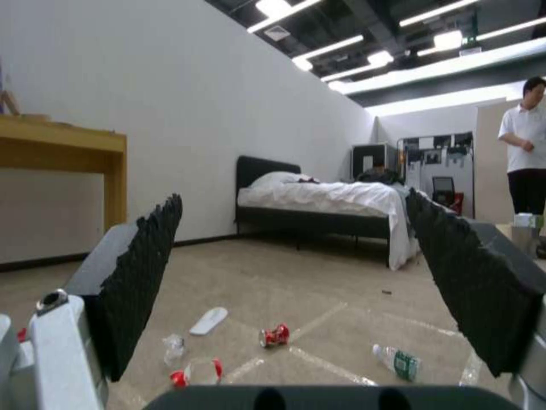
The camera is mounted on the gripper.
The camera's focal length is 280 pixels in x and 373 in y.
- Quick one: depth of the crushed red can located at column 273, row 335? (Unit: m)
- It's 1.11m away.
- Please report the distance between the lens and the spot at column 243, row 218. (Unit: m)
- 3.51m from the camera.
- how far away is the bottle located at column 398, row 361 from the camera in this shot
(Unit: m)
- Approximately 0.93m.
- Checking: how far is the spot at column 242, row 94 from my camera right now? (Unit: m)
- Its depth is about 3.64m.
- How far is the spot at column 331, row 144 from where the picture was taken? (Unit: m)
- I'd say 5.49m.
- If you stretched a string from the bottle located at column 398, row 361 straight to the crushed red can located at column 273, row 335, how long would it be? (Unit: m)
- About 0.46m.
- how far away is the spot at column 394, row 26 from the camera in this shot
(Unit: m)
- Depth: 6.81m.
